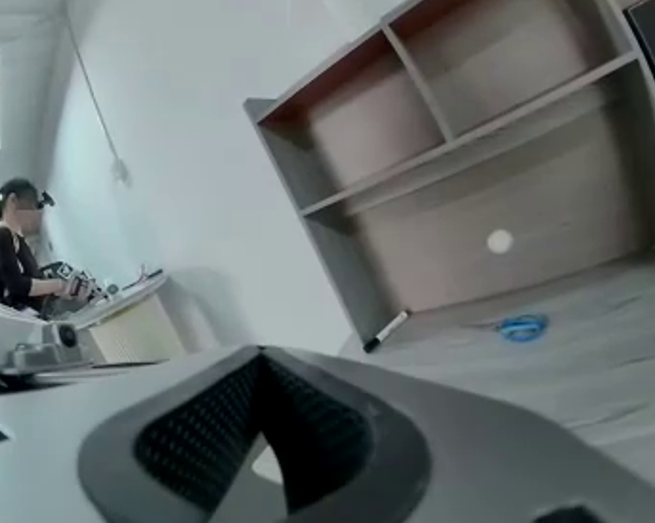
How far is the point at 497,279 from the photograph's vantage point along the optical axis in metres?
0.573

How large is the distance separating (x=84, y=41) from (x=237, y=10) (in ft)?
3.721

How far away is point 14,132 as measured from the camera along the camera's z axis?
1.394 meters

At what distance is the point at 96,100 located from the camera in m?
0.987

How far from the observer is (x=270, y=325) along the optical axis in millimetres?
1006

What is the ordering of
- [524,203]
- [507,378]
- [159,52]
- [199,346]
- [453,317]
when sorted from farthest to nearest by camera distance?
[199,346] → [159,52] → [453,317] → [524,203] → [507,378]

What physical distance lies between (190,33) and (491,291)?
1043mm

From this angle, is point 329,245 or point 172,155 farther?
point 172,155

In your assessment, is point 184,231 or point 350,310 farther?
point 184,231

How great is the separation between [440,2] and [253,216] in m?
0.690

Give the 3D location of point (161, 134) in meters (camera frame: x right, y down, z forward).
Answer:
(-0.601, -0.458, 0.868)

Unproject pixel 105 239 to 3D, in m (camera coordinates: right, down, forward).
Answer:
(-1.377, -0.093, 1.475)

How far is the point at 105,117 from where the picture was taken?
1001 mm

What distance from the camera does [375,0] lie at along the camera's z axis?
426 mm

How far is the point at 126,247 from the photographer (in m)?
1.341

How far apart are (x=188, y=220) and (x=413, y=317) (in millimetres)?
827

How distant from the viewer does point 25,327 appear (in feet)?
0.414

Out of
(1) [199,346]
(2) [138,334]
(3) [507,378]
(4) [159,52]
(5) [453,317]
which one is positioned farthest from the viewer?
(1) [199,346]

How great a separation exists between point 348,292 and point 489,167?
1.188 feet

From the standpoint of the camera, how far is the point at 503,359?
437 millimetres

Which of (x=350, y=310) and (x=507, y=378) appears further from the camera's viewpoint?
(x=350, y=310)

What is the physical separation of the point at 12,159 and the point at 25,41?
60.92 inches

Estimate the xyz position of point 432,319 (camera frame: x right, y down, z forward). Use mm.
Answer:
(223, 125, 625)
